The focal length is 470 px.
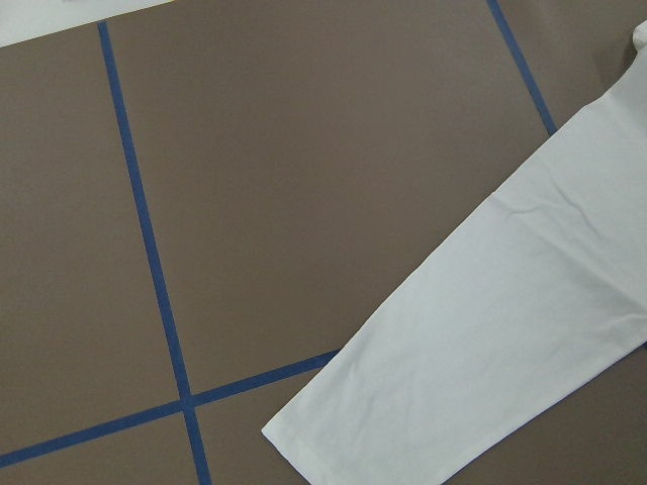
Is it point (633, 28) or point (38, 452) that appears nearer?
point (38, 452)

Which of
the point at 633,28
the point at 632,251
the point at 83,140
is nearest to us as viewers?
the point at 632,251

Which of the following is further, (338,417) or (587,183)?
(587,183)

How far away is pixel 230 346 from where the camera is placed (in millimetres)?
411

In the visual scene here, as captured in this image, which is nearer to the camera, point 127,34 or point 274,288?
point 274,288

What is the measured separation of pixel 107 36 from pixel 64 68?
5.4 cm

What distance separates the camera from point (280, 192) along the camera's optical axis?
0.444 meters

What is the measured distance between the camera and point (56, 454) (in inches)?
15.36

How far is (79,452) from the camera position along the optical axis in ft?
1.281

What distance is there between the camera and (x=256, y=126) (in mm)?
460

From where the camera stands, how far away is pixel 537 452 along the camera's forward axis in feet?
1.281

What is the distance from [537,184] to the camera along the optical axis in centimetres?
44.5

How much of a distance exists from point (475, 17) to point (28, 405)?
563mm

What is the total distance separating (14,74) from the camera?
1.556 ft

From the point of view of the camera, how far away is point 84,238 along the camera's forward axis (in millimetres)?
434

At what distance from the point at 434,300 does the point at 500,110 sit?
203 millimetres

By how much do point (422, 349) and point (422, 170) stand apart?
0.549 ft

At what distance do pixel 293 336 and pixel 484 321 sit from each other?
6.65 inches

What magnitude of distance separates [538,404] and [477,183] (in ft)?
0.667

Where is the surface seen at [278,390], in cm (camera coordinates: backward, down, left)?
(-40.2, 12.4, 3.9)

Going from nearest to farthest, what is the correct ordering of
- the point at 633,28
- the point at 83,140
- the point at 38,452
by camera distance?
the point at 38,452 → the point at 83,140 → the point at 633,28

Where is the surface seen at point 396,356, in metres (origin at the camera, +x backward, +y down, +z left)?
(-0.408, 0.096, -0.063)

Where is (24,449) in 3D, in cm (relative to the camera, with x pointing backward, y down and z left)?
(-39.1, 17.1, 25.0)
